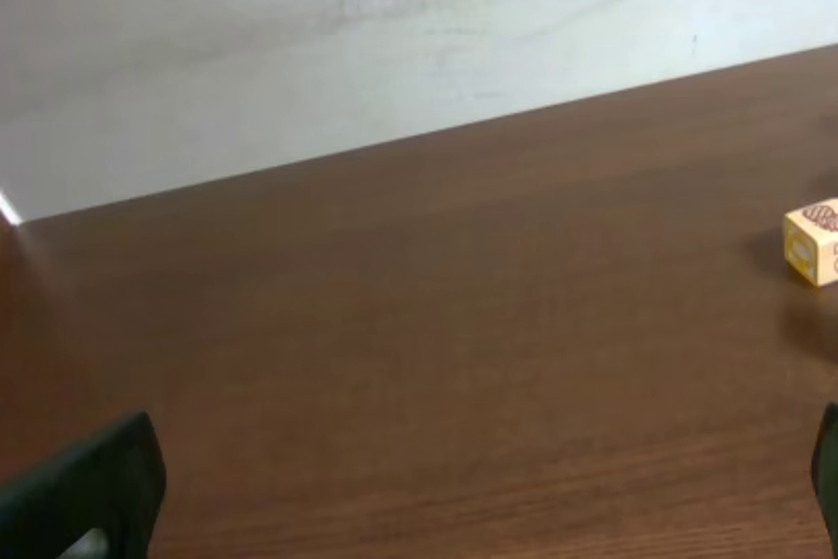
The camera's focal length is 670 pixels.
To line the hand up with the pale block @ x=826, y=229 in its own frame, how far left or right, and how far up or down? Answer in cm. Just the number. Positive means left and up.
-17, -8
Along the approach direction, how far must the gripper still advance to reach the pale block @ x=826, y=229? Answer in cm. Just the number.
22
